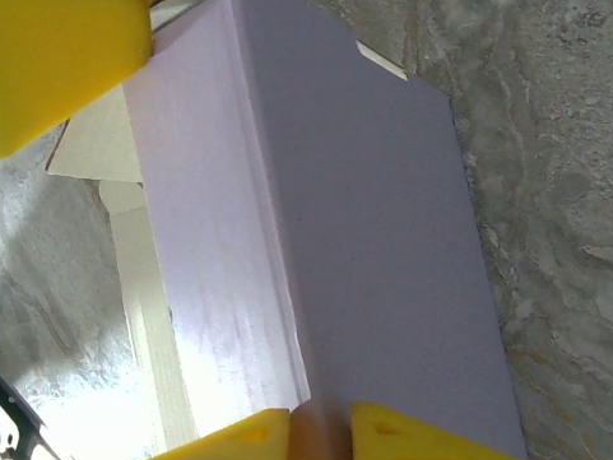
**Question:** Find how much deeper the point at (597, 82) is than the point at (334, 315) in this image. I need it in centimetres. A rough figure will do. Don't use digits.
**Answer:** eight centimetres

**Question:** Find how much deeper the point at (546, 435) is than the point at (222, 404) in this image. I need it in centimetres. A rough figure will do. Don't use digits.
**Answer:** nine centimetres

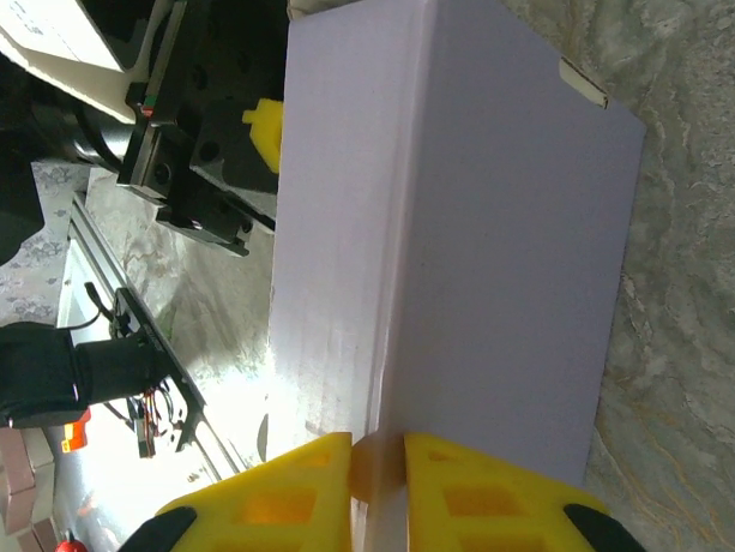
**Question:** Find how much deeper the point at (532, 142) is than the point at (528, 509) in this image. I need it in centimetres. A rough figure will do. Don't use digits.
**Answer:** five centimetres

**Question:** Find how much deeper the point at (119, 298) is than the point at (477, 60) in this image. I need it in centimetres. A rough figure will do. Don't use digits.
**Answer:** forty-four centimetres

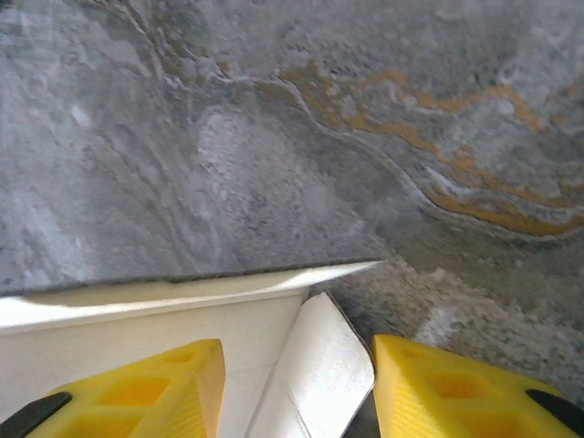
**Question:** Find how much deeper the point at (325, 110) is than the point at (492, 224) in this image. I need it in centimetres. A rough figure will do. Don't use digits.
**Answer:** two centimetres

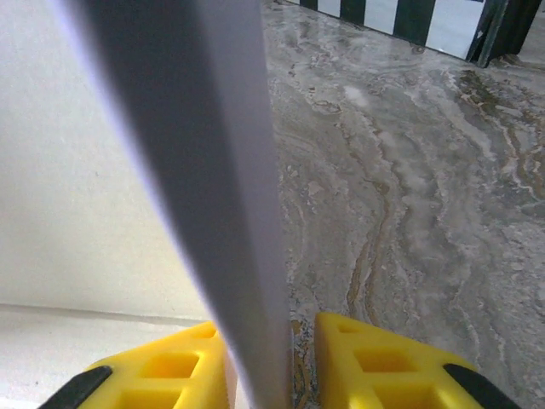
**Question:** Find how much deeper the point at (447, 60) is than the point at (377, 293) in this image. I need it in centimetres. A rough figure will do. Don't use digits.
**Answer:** fourteen centimetres

